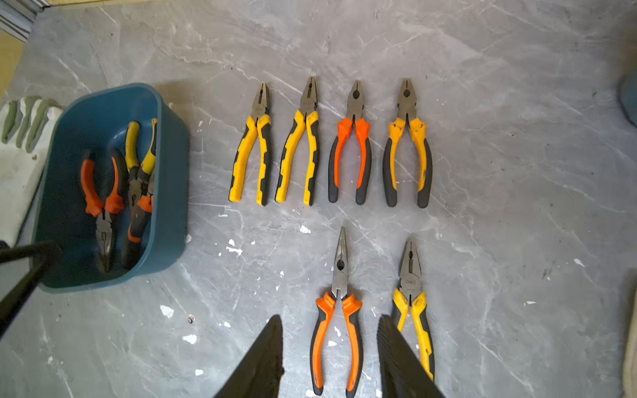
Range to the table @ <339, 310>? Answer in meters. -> 0.267 meters
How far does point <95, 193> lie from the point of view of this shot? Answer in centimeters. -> 31.8 centimeters
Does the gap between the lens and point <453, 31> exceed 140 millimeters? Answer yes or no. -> yes
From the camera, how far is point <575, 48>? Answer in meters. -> 0.307 meters
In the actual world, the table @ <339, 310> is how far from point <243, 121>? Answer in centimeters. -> 28.8 centimeters
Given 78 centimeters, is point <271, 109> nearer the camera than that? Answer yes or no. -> yes
